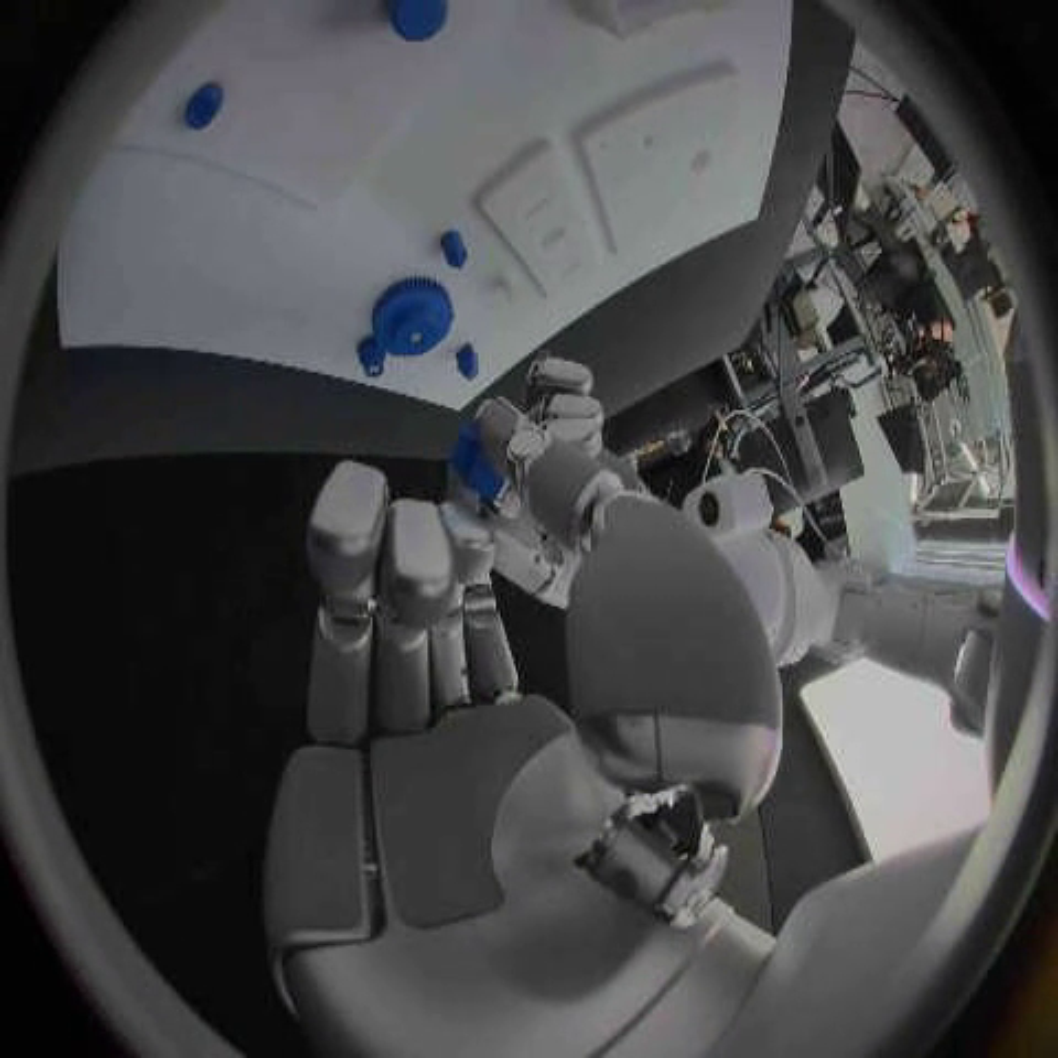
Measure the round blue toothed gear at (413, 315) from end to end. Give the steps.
Actual size ≈ 4.8 cm
Opposite edges: (413, 278), (413, 355)
Size in pixels = 355 - 278 = 77 px
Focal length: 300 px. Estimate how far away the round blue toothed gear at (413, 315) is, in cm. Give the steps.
Distance = focal length · actual size / size in pixels = 300 · 4.8 / 77 = 18.7 cm
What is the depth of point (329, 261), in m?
0.12
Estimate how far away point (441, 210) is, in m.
0.13
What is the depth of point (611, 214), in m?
0.16
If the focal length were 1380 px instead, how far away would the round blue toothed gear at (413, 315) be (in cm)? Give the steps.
Distance = focal length · actual size / size in pixels = 1380 · 4.8 / 77 = 86.0 cm
